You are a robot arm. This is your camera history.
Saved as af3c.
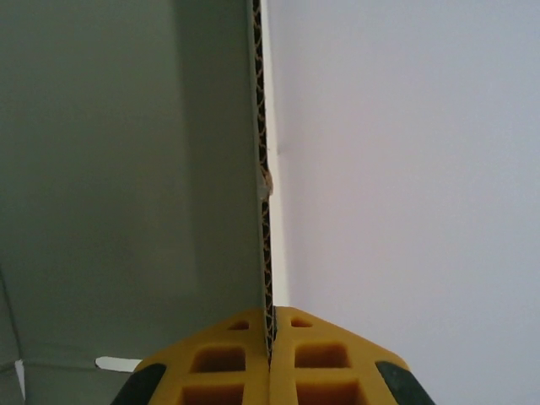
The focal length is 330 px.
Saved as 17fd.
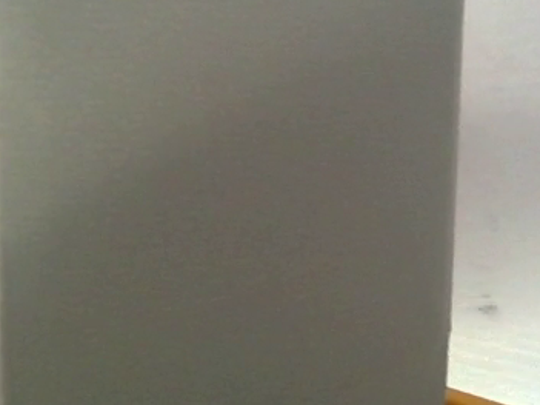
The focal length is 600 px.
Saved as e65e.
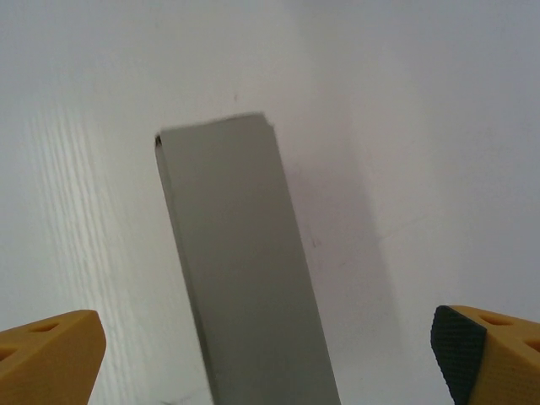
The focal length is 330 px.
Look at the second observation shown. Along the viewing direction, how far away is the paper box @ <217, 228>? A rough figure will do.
2 inches

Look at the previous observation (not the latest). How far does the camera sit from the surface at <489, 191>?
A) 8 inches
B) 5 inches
A

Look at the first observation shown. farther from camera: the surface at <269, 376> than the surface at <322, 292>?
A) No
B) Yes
A

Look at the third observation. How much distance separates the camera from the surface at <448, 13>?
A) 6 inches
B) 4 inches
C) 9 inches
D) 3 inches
C

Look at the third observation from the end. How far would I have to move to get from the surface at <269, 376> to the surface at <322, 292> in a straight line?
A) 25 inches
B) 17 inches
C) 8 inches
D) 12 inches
D

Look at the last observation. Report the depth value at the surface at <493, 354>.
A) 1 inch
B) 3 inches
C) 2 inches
B

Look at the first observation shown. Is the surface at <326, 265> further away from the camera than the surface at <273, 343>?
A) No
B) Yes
B

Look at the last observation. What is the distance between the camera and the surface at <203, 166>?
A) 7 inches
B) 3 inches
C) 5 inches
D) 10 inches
C

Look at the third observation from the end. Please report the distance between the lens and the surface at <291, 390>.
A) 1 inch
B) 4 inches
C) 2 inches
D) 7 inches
C

